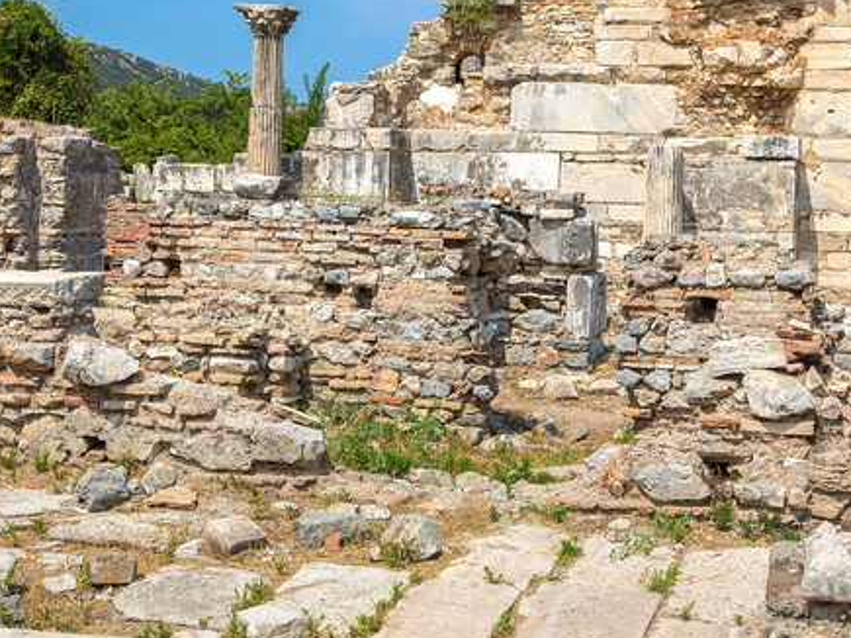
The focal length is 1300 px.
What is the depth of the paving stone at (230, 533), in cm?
550.0
